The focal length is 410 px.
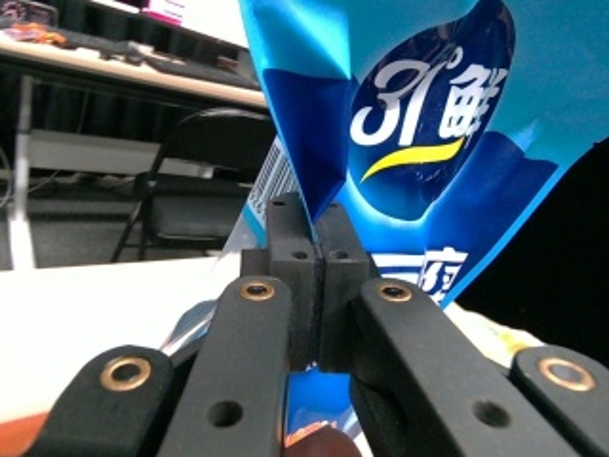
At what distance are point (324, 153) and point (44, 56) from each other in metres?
1.139

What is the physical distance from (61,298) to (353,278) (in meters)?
0.441

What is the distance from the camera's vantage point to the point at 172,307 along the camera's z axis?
1.564 ft

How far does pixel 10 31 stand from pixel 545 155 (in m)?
1.356

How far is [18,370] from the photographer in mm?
331

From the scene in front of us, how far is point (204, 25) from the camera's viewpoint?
1.598 meters

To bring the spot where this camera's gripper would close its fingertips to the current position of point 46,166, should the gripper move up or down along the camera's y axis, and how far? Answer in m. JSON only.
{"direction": "up", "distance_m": 0.234}

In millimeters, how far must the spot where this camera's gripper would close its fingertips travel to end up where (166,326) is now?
385

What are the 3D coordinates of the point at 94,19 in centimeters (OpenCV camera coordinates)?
(-91.8, -91.1, 173.0)

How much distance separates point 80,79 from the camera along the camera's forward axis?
3.056 feet

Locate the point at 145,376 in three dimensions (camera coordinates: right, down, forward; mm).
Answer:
(-23, 21, 57)

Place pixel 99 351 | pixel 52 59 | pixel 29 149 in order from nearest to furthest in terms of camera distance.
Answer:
1. pixel 99 351
2. pixel 52 59
3. pixel 29 149

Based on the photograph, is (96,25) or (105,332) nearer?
(105,332)

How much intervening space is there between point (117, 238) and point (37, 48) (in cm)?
88.0

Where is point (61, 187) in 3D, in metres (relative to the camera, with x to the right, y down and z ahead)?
(-1.181, -0.199, 1.923)

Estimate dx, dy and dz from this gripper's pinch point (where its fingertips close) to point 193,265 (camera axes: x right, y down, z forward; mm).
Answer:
(-154, 57, 465)

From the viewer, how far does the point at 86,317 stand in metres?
0.413

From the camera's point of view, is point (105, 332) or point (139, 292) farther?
point (139, 292)

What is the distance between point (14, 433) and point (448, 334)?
0.860 ft

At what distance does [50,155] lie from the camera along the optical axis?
1.500 m

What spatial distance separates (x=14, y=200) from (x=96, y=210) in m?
0.394

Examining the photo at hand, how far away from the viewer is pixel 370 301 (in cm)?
7.4

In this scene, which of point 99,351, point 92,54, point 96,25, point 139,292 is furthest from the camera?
point 96,25

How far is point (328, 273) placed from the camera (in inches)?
3.29

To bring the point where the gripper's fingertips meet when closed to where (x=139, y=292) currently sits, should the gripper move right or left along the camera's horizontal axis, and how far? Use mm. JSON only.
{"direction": "left", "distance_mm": 194}

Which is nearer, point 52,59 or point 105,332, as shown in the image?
point 105,332

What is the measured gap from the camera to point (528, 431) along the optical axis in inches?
1.90
